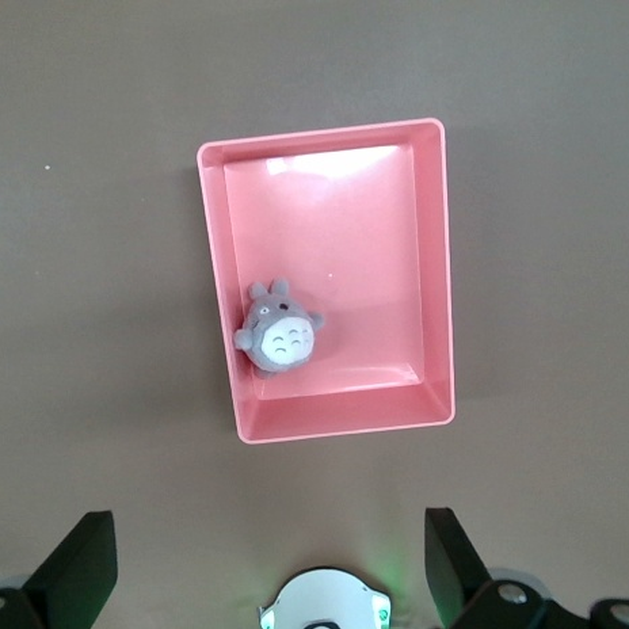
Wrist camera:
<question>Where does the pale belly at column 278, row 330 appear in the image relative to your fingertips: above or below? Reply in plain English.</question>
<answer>In the image, the pale belly at column 278, row 330 is above the fingertips.</answer>
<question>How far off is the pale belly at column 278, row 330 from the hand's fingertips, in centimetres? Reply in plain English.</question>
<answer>Straight-line range from the fingertips to the pale belly at column 278, row 330: 42.0 cm.</answer>
